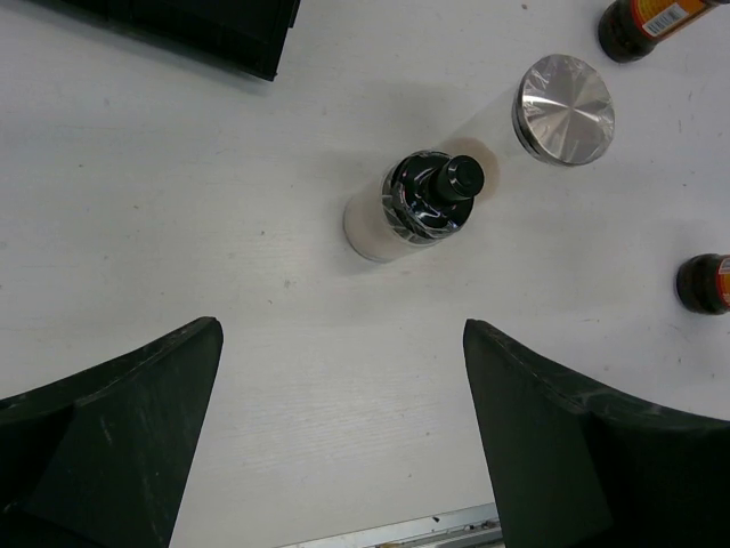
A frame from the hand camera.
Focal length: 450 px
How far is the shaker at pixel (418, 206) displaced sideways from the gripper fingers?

42 millimetres right

